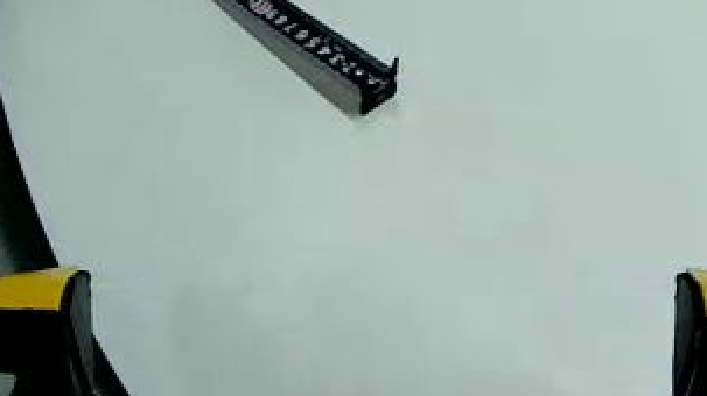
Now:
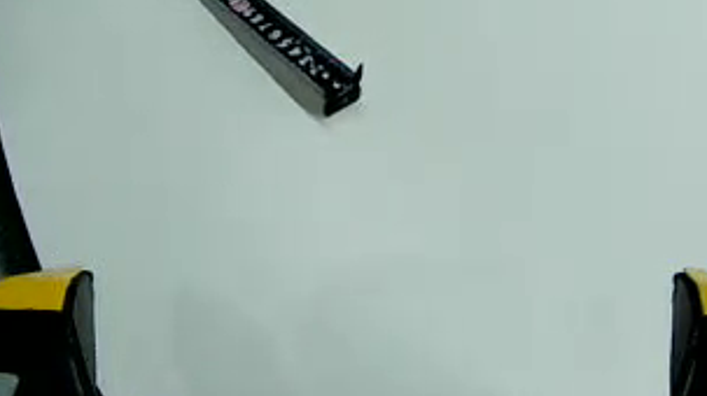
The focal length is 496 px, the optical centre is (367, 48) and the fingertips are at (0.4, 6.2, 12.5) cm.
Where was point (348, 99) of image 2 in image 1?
[384, 95]
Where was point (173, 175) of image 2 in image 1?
[201, 182]
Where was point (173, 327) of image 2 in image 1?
[202, 326]
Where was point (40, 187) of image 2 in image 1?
[61, 205]
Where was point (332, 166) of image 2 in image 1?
[365, 164]
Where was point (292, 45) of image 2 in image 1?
[321, 44]
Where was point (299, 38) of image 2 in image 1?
[328, 36]
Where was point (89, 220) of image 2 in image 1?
[109, 227]
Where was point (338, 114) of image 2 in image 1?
[374, 112]
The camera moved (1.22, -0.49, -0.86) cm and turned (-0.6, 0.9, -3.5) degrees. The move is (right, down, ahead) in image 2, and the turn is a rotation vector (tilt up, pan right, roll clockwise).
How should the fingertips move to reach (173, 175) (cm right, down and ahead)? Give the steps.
Same point in image 1: (201, 182)
Lens distortion: too large to triangulate
Depth by eye ≈ 22.0 cm
Right of the camera ≈ -9.3 cm
Down from the camera ≈ 6.2 cm
Offset = (right, down, depth) − fingertips = (-9.3, 6.2, 22.0) − (0.4, 6.2, 12.5) = (-9.7, 0.0, 9.5) cm
If I closed now, would that point be between the fingertips? no
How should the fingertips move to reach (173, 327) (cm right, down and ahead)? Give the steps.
Same point in image 1: (202, 326)
Lens distortion: too large to triangulate
Depth by eye ≈ 16.4 cm
Right of the camera ≈ -7.7 cm
Down from the camera ≈ 11.1 cm
Offset = (right, down, depth) − fingertips = (-7.7, 11.1, 16.4) − (0.4, 6.2, 12.5) = (-8.1, 4.9, 3.9) cm
If I closed now, would that point be between the fingertips? no
